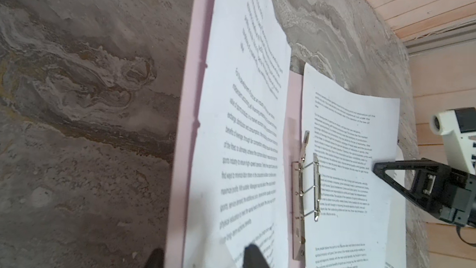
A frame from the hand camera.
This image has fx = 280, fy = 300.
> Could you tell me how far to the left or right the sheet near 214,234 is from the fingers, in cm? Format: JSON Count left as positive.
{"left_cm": -0.5}
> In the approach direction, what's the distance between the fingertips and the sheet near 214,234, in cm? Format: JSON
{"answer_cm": 2.1}
